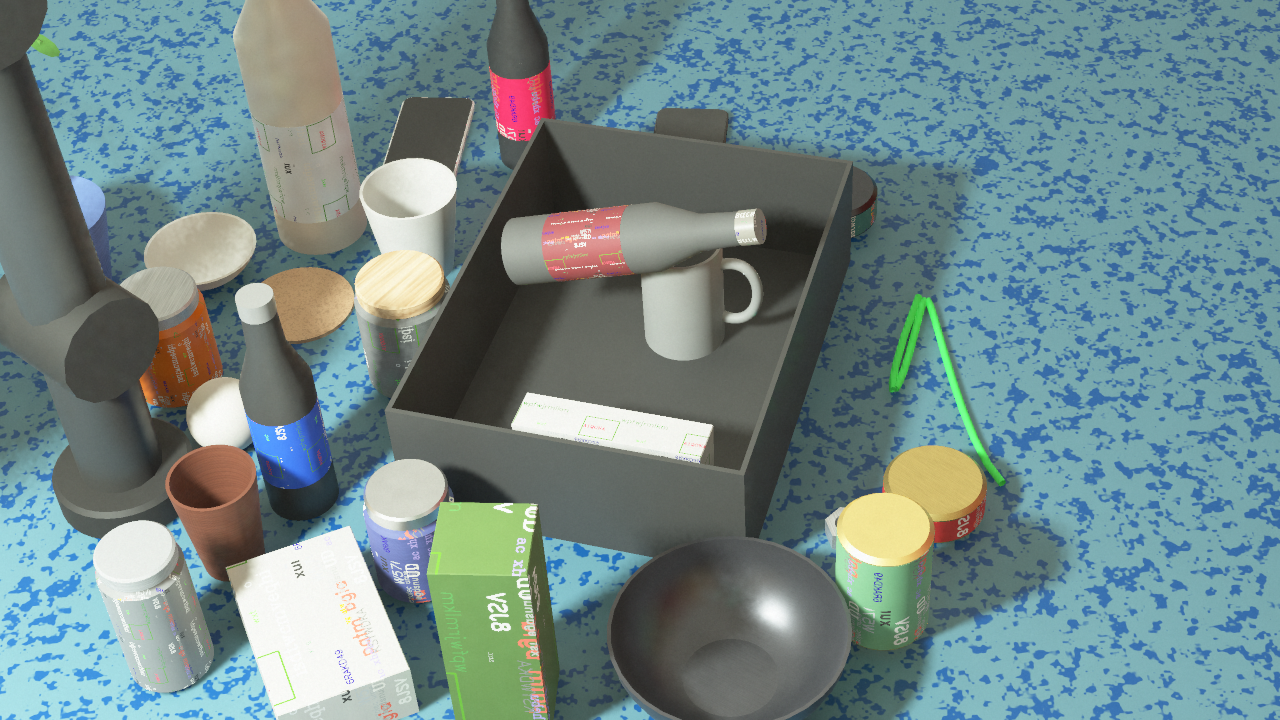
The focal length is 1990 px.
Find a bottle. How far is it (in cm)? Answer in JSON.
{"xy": [619, 240], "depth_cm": 168.6}
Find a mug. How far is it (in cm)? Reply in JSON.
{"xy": [693, 305], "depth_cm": 175.5}
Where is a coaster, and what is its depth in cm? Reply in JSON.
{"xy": [311, 302], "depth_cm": 188.2}
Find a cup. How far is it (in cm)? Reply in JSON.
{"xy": [413, 198], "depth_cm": 190.8}
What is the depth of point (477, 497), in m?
1.651
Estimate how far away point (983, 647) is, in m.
1.554
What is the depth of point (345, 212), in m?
1.919
